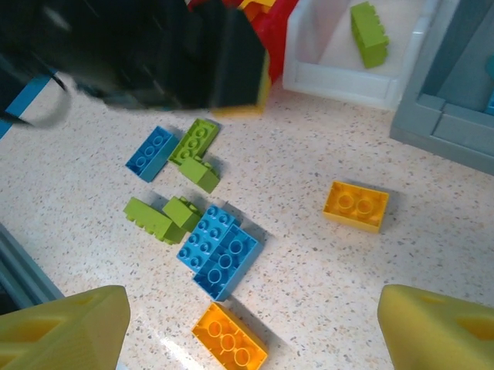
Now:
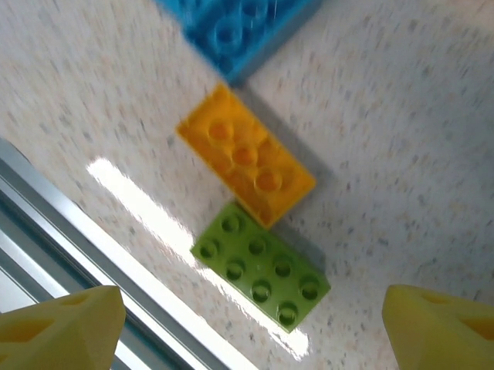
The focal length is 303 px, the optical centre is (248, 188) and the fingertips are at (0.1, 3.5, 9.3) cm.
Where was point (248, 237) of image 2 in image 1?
out of view
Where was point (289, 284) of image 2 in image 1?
out of view
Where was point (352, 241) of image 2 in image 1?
out of view
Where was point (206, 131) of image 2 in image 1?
[208, 330]
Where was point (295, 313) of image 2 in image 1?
out of view
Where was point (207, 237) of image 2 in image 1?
out of view
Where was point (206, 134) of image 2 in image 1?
[208, 331]
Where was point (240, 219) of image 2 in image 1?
out of view
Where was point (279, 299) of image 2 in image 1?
out of view
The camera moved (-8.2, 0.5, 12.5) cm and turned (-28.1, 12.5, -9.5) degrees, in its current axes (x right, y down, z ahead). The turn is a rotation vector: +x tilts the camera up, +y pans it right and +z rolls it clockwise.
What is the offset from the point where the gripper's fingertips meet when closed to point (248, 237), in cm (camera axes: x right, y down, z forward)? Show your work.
Same point in image 1: out of view, so can't triangulate
Depth by eye ≈ 14.1 cm
Right of the camera = (x - centre x) · depth / focal length = (248 - 248) · 14.1 / 303 = 0.0 cm
Down from the camera = (y - centre y) · depth / focal length = (237 - 188) · 14.1 / 303 = 2.3 cm
From the fingertips = (right, down, depth) - fingertips = (0.0, 2.3, 14.1) - (0.1, 3.5, 9.3) = (-0.1, -1.2, 4.8) cm
Between the fingers? no
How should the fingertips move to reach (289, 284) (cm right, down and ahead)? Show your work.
Same point in image 1: out of view, so can't triangulate
Depth by eye ≈ 14.1 cm
Right of the camera = (x - centre x) · depth / focal length = (289 - 248) · 14.1 / 303 = 1.9 cm
Down from the camera = (y - centre y) · depth / focal length = (284 - 188) · 14.1 / 303 = 4.5 cm
From the fingertips = (right, down, depth) - fingertips = (1.9, 4.5, 14.1) - (0.1, 3.5, 9.3) = (1.8, 1.0, 4.8) cm
Between the fingers? no
